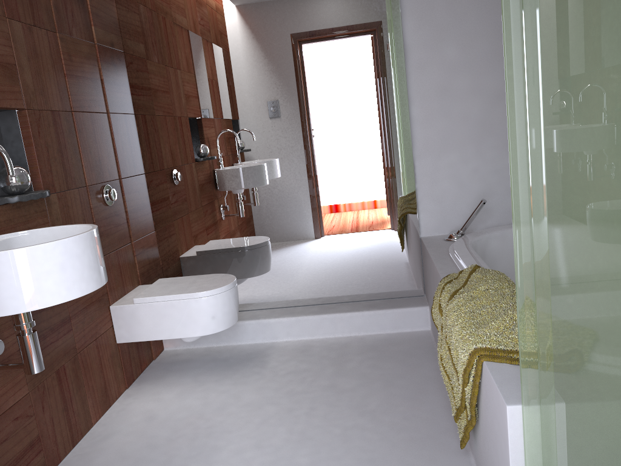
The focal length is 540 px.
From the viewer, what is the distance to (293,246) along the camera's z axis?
2922mm

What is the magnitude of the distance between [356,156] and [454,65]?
66 cm

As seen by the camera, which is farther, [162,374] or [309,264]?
[309,264]

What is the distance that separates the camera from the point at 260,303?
300cm

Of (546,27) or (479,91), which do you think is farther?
(479,91)

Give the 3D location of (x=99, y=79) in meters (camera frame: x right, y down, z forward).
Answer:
(-0.99, -0.72, 2.53)

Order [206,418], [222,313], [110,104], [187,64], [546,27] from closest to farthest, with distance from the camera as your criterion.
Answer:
[546,27]
[206,418]
[222,313]
[110,104]
[187,64]

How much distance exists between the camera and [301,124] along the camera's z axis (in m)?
2.79

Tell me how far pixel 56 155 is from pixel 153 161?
0.80 metres

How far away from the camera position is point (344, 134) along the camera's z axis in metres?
2.78

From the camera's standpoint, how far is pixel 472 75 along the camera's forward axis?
8.80ft

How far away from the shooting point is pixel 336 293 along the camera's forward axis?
9.69 ft

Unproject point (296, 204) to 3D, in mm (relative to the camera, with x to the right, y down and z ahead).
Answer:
(-73, -154, 2876)

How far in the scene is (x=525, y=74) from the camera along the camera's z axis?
0.98 metres

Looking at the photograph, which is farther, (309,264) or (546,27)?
(309,264)

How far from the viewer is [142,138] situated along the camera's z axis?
9.47 feet

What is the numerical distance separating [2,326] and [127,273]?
0.89 meters

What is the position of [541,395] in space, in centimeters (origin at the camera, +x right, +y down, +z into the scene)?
(47, 33, 109)

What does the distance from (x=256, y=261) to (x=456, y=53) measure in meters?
1.49

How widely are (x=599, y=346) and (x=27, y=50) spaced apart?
209cm

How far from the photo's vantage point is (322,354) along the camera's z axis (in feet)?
8.62

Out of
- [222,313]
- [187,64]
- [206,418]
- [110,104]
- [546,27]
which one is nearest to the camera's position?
[546,27]

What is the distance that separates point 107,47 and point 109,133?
0.44 m
